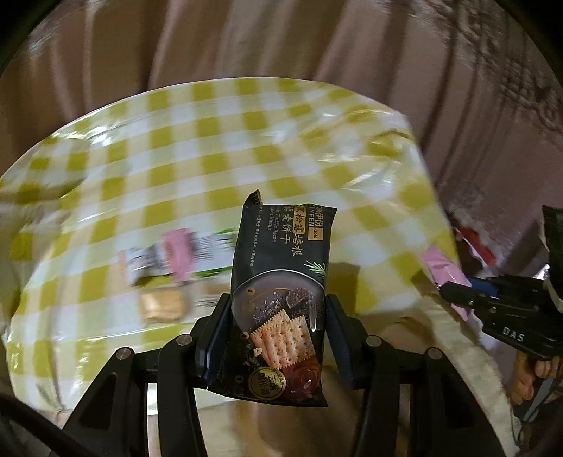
Suppose the pink packet at (175, 240) is to be moved into the black glossy cracker packet at (272, 360)'s column of the photo. Is the needed shift toward the left?

no

To grab the black glossy cracker packet at (272, 360) from the side while staying clear of the pink packet at (175, 240), approach from its left or right side, camera's view?

right

Suppose a radar at the camera lens pinged once. Would the echo off the black glossy cracker packet at (272, 360) arrive after the echo off the pink packet at (175, 240)?

no

